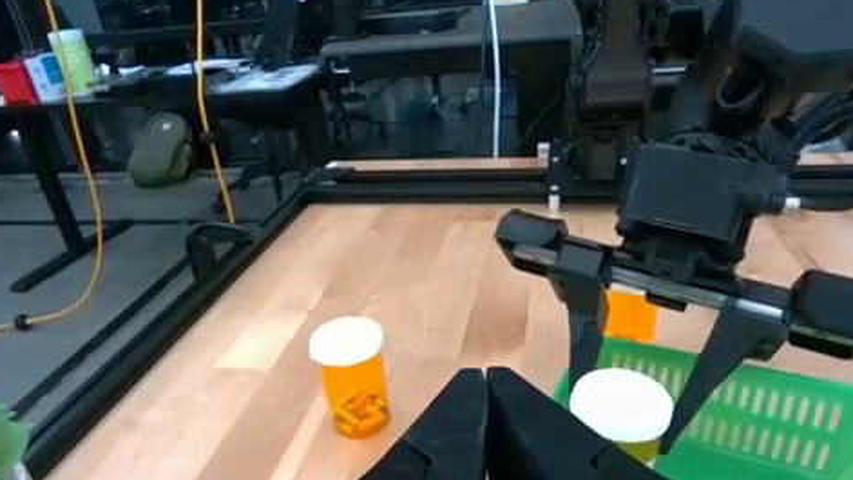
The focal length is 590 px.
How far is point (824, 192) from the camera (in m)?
0.62
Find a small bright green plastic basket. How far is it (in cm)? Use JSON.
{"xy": [785, 451], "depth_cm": 31.9}
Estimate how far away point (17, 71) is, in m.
1.98
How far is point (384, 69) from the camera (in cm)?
106.1
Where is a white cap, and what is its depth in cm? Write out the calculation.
Location: (346, 339)
Opposite edges: (310, 342), (381, 342)
Span in the image = 381 - 310 = 71 px
Actual span ≈ 4.3 cm
Distance = focal length · actual span / span in the image = 590 · 4.3 / 71 = 35.7 cm
